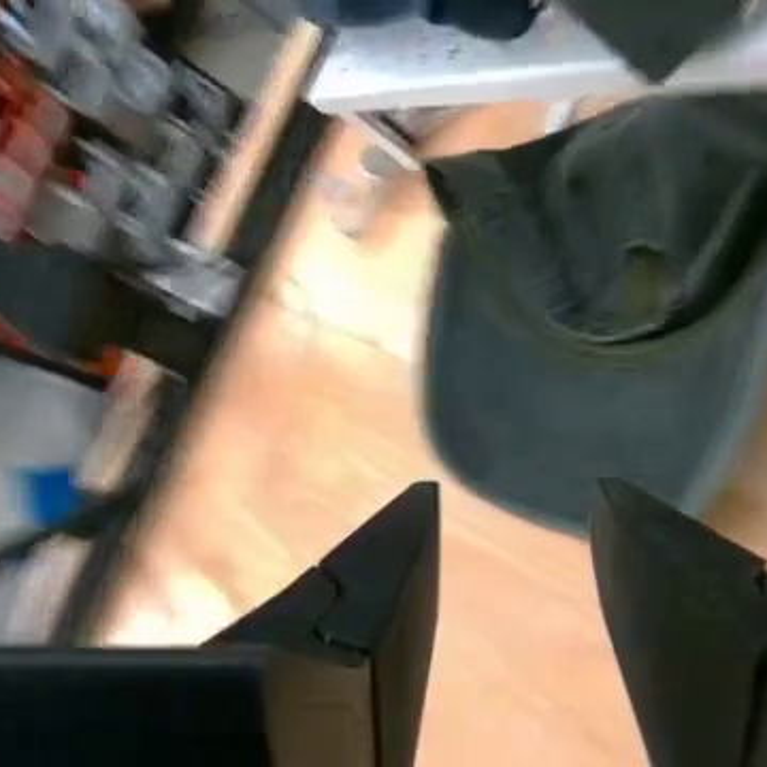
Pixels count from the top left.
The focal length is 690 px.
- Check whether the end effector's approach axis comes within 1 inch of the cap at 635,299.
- nope
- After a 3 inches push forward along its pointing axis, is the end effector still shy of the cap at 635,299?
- yep
